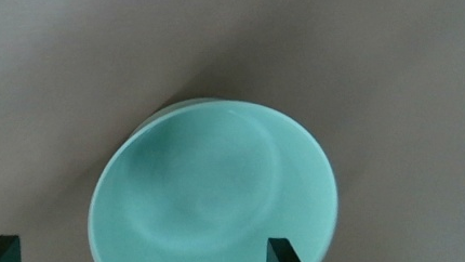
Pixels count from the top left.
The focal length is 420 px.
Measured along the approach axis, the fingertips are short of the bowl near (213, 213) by 7.8 cm.
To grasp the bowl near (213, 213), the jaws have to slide right.
